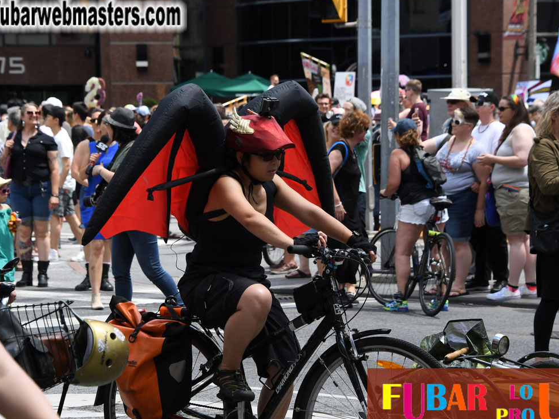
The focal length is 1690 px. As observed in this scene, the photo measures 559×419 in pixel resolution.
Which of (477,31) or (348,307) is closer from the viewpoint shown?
(348,307)

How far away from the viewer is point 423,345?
8402 mm

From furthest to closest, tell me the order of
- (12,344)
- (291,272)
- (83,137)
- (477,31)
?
(477,31) > (83,137) > (291,272) > (12,344)

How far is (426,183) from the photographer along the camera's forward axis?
1687 cm

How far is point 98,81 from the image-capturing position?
45.4 meters

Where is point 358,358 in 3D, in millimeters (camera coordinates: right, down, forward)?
(332, 628, 7114)

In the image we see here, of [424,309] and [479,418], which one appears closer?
[479,418]

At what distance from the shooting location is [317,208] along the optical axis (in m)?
8.20

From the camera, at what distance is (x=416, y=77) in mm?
67133

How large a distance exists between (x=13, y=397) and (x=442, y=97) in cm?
2128

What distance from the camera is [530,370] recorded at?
783cm

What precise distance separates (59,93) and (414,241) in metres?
53.5

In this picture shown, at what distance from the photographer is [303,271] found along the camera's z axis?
21.1 meters

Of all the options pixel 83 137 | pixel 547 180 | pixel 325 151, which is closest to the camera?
pixel 325 151

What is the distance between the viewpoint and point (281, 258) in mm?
23124

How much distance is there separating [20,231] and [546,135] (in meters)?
9.33

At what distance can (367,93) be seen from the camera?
24675 mm

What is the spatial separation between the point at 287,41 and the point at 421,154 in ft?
179

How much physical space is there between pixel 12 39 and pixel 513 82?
1999 centimetres

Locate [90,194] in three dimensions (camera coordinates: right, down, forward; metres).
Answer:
(-2.01, -0.16, 18.03)

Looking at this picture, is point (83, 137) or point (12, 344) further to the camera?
point (83, 137)

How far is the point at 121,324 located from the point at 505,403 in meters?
1.79

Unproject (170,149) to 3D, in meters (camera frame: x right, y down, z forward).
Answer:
(-0.51, -0.28, 7.95)
